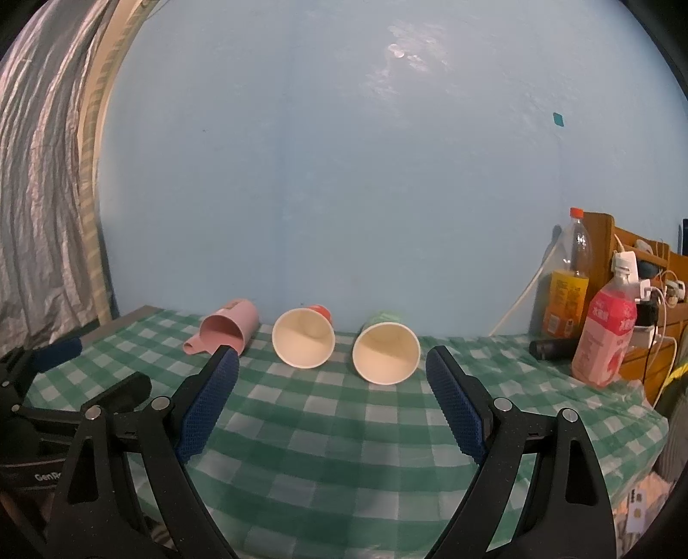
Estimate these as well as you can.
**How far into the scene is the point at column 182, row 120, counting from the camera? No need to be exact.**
Approx. 42 cm

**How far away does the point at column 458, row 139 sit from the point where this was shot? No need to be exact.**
Approx. 38 cm

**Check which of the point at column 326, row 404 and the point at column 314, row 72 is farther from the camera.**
The point at column 314, row 72

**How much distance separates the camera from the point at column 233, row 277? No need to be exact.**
Approx. 48 cm

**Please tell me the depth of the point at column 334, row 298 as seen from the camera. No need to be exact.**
Approx. 47 cm

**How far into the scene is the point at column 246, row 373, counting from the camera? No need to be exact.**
Approx. 33 cm

